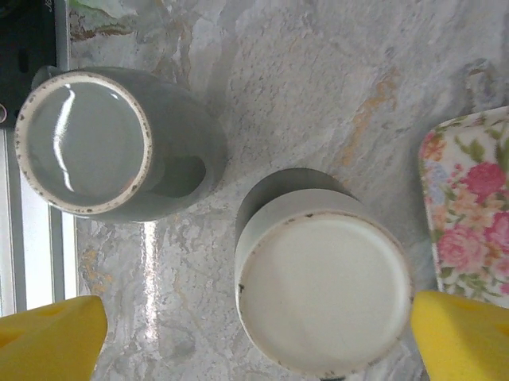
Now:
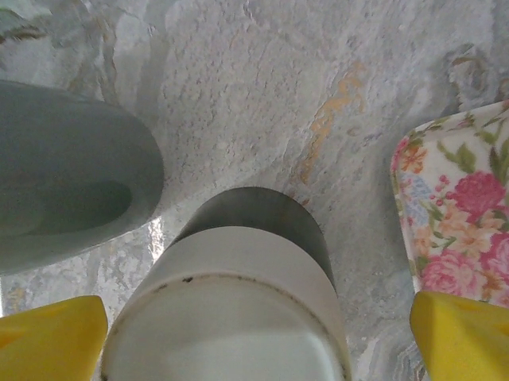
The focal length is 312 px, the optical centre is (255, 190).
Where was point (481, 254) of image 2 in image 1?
[485, 229]
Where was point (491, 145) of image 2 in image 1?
[497, 141]
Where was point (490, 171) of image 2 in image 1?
[495, 162]
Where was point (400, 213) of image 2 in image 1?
[425, 192]
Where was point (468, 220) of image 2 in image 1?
[476, 200]
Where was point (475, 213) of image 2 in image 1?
[482, 195]
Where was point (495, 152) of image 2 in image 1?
[500, 147]
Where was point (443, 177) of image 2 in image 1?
[457, 165]
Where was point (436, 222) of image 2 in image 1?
[450, 202]
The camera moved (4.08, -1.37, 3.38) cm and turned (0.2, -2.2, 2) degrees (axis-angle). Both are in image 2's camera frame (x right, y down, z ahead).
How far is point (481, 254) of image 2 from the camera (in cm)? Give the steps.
In image 1: (485, 229)
Lens distortion: small
With the camera's turn undone = (485, 229) rotated by (-0.2, 2.2, -2) degrees = (505, 223)
Parallax in y = 223 - 254 = -31 px
Pixels from centre = 223 - 190 = 33 px
Depth = (focal length * move down - pixels from centre * move ahead) / parallax = (312 * (-1.37) - 33 * 3.38) / (-31) = (-427.44 - 111.54) / (-31) = -538.98 / (-31) = 17.4 cm
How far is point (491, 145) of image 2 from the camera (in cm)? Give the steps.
In image 1: (497, 141)
Lens distortion: small
With the camera's turn undone = (497, 141) rotated by (-0.2, 2.2, -2) degrees = (515, 132)
Parallax in x = 515 - 491 = 24 px
Pixels from centre = 515 - 255 = 260 px
Depth = (focal length * move right - pixels from centre * move ahead) / parallax = (312 * 4.08 - 260 * 3.38) / 24 = (1272.96 - 878.8) / 24 = 394.16 / 24 = 16.4 cm
